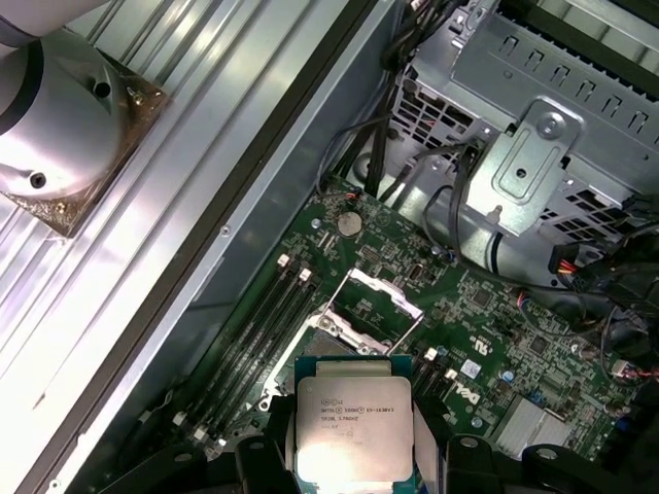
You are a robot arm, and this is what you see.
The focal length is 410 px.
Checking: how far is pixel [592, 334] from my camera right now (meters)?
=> 0.319 meters.
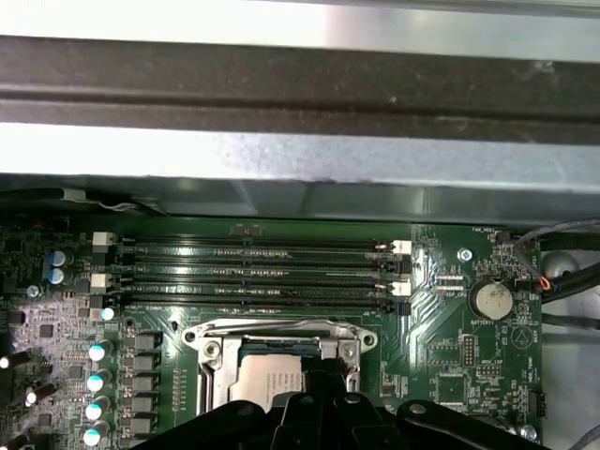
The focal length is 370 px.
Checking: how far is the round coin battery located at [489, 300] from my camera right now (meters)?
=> 0.195 meters.
